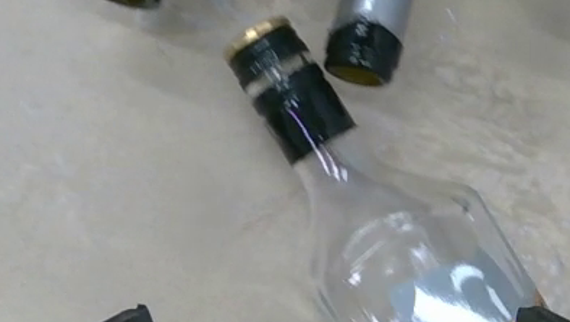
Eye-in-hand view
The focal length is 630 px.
1. What depth does the camera see point (x=269, y=111) at?
9.0 in
2. What distance separates point (x=104, y=173) from the camera?
10.4 in
3. How far is point (x=369, y=254) to point (x=49, y=179)?
5.3 in
4. Is point (x=369, y=254) nearer than 16 in to the camera or not?
Yes
5. please estimate depth for point (x=94, y=136)
10.5 in
